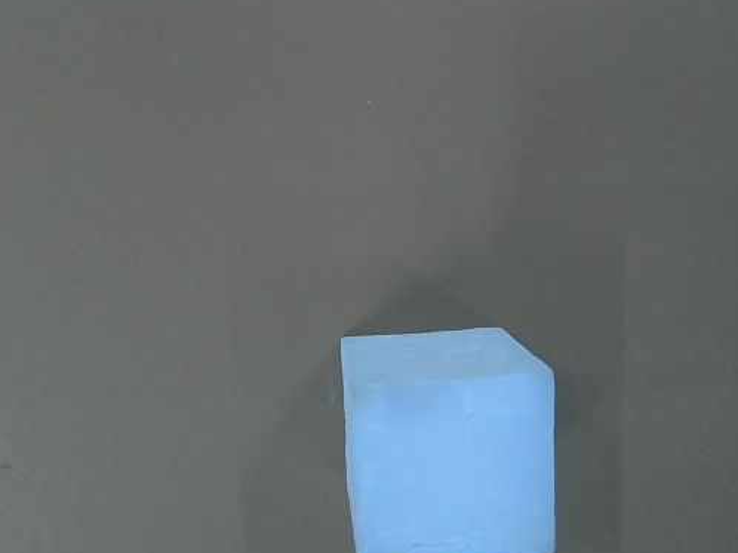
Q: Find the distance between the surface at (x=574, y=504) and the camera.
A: 237 mm
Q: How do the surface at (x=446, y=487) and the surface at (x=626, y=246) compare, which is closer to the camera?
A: the surface at (x=446, y=487)
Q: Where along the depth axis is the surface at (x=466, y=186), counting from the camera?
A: 214 mm
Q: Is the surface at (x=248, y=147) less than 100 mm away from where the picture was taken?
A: no
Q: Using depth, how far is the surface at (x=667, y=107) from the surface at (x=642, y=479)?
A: 123 mm
